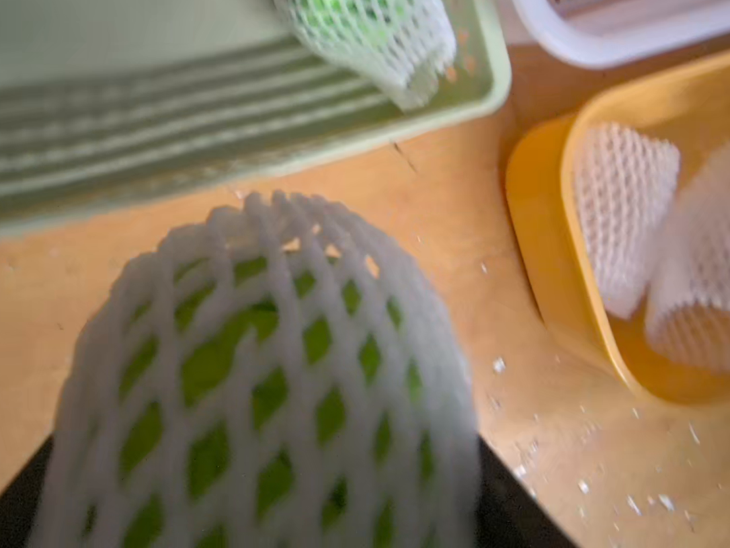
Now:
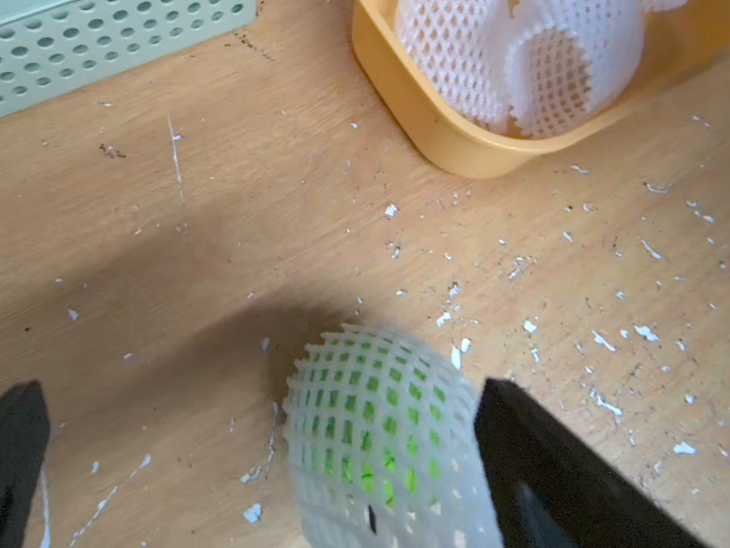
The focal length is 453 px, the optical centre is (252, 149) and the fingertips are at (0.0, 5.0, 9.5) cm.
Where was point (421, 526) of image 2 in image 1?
out of view
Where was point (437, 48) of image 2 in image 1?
[605, 241]
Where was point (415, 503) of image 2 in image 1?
out of view
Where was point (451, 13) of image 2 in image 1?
[629, 206]
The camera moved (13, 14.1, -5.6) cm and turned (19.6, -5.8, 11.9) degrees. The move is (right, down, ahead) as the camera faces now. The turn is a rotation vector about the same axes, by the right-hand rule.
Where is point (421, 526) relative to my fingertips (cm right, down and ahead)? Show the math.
In image 1: out of view, so can't triangulate
Depth ≈ 14.0 cm
Right of the camera ≈ 5.2 cm
Down from the camera ≈ 10.9 cm
Offset = (right, down, depth) − fingertips = (5.2, 10.9, 14.0) − (0.0, 5.0, 9.5) = (5.2, 5.9, 4.5) cm
Is that point where the fingertips would close? no
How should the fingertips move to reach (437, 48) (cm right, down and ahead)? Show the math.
In image 1: (605, 241)
Lens distortion: small
With the camera's turn undone = (605, 241) rotated by (-19.6, 5.8, -11.9) degrees = (767, 336)
Parallax in x = 767 − 437 = 330 px
Pixels from centre = 767 − 252 = 515 px
Depth = (focal length × move right − pixels from centre × move ahead) / parallax = (453 × 13 − 515 × (-5.6)) / 330 = (5889 − (-2884)) / 330 = 8773 / 330 = 26.6 cm
Right of the camera ≈ 10.8 cm
Down from the camera ≈ -5.6 cm
Offset = (right, down, depth) − fingertips = (10.8, -5.6, 26.6) − (0.0, 5.0, 9.5) = (10.8, -10.6, 17.1) cm
Is that point where the fingertips would close? no
